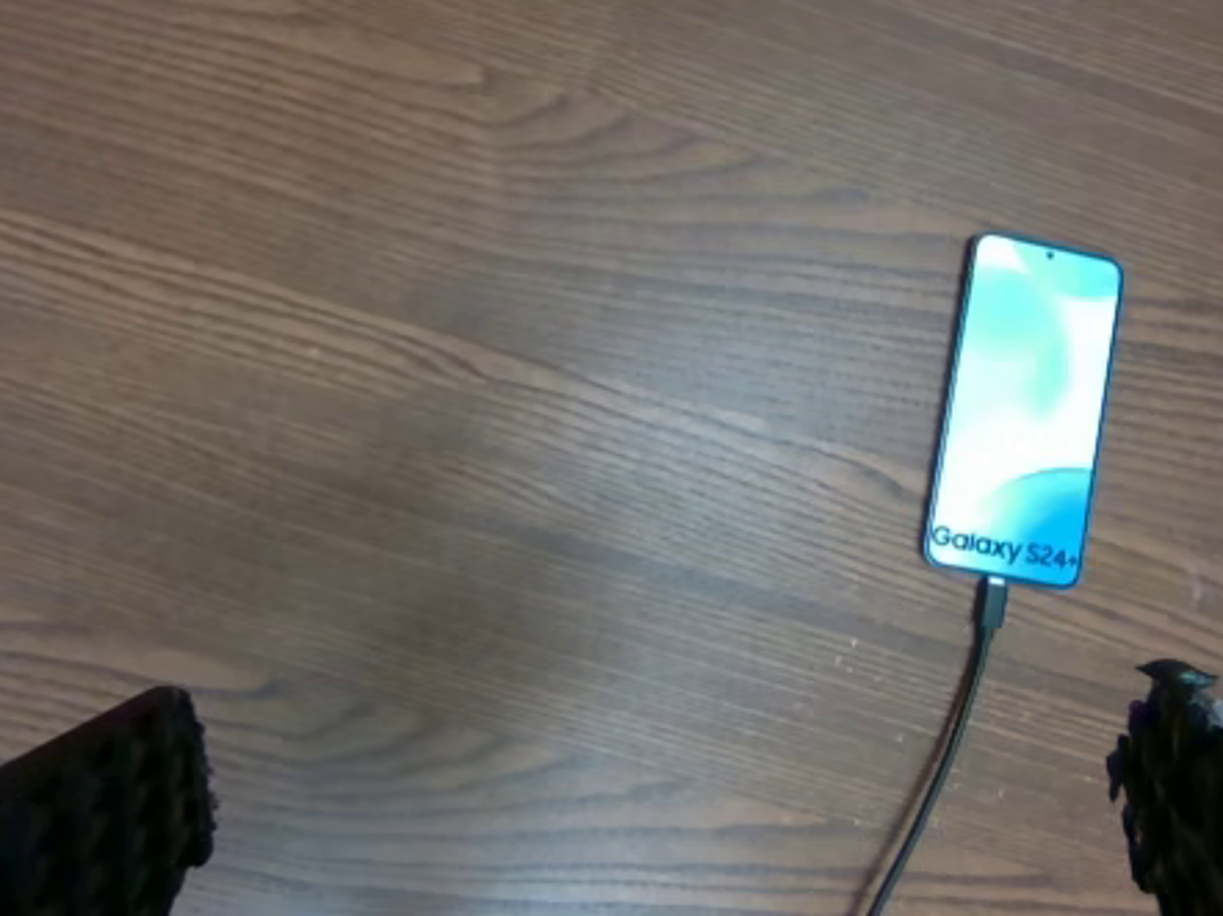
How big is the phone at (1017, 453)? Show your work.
Actual size ≈ 15.6 cm
Edge pixels: (998, 575), (1051, 244)
Size in the image = √((1051 - 998)² + (575 - 244)²) = 335 px
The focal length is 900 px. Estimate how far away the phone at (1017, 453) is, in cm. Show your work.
Depth = focal length × actual size / size in the image = 900 × 15.6 / 335 = 41.9 cm
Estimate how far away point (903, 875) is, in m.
0.405
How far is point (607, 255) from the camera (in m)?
0.407
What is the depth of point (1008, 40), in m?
0.434
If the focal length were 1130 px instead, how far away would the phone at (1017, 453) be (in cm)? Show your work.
Depth = focal length × actual size / size in the image = 1130 × 15.6 / 335 = 52.6 cm
